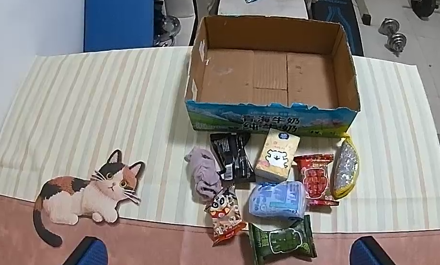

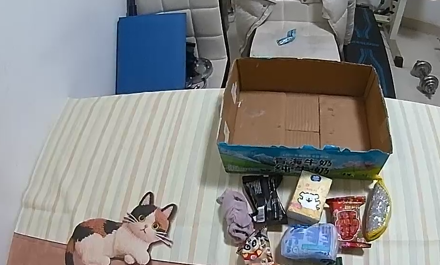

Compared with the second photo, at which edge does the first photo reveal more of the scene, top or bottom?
bottom

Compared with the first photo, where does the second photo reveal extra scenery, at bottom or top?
top

